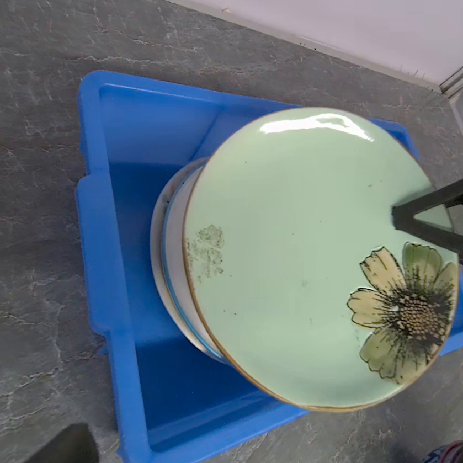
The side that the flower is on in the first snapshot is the right.
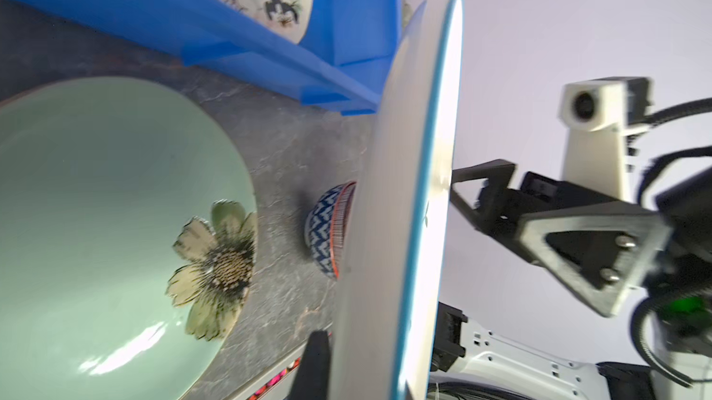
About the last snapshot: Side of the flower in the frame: left.
